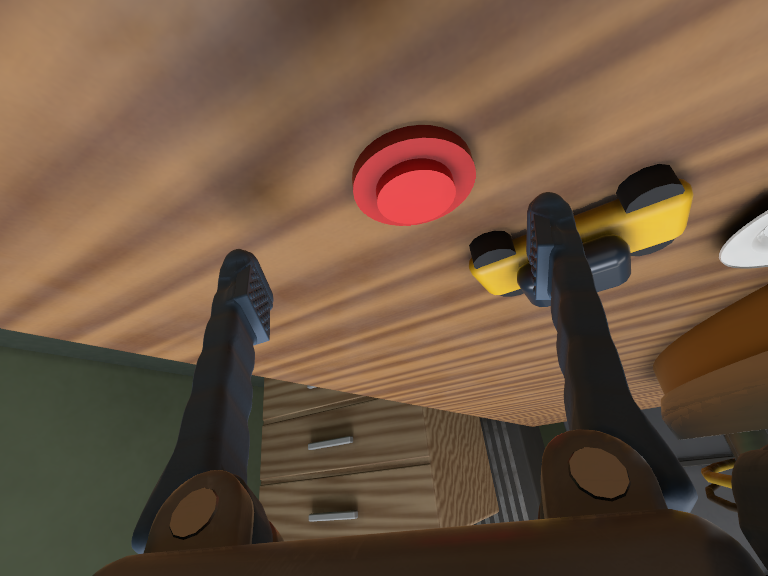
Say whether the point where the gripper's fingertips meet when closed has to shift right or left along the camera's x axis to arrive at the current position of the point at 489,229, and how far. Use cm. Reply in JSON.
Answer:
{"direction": "right", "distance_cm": 6.4}

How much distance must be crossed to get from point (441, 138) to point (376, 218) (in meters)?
0.057

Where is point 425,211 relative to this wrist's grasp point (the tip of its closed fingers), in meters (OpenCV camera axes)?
(0.018, -0.021, 0.009)

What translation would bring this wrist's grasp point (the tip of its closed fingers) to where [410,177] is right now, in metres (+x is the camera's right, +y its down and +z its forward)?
(0.009, -0.031, -0.014)

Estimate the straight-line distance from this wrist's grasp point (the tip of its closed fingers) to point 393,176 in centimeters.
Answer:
3.5

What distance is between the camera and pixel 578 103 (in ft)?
0.509

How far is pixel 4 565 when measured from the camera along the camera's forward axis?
1.763m

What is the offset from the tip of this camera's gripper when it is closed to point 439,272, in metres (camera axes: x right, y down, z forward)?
(0.039, 0.006, 0.099)

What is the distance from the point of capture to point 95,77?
0.410 feet

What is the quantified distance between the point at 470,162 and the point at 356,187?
0.178ft

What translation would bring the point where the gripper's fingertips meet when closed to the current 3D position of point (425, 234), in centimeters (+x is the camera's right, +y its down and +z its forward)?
(2.3, -1.6, 5.3)

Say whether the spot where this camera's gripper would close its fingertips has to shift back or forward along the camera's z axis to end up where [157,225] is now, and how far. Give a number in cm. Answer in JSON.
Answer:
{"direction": "forward", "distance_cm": 1.9}

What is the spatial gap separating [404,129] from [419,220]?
49 mm

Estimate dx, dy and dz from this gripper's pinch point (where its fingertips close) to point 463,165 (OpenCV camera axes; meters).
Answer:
(0.034, -0.039, -0.007)

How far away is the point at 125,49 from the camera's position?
118mm

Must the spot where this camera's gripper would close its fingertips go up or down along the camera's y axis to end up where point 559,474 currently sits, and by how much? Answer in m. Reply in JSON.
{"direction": "down", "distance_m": 0.051}

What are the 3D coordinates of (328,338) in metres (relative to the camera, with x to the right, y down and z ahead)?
(-0.057, 0.052, 0.376)

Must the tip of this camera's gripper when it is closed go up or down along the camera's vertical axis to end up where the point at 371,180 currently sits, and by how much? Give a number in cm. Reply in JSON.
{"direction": "up", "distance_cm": 3.3}

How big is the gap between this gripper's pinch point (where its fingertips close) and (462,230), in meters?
0.073

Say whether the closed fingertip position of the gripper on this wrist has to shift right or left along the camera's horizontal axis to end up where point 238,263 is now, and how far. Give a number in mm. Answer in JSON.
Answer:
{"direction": "left", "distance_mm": 68}
